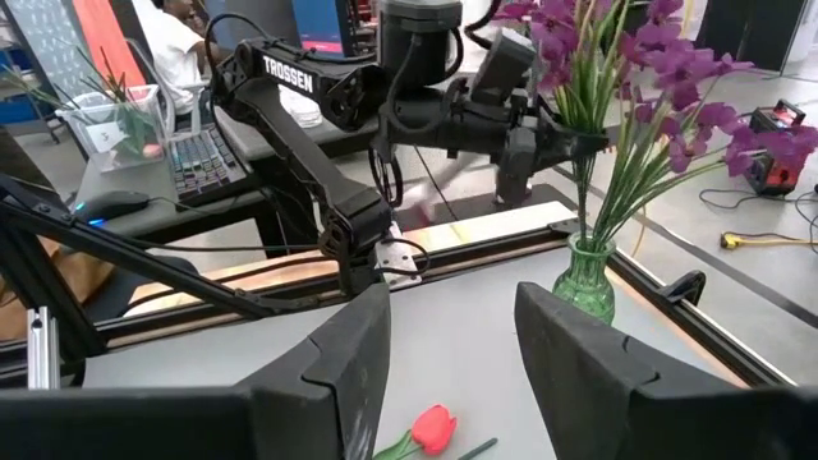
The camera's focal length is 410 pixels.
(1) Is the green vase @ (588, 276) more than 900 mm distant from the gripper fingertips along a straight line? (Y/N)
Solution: N.
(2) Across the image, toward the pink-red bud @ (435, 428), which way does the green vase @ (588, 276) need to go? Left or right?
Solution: Left.
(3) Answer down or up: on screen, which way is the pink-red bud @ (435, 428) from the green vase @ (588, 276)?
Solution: Down.
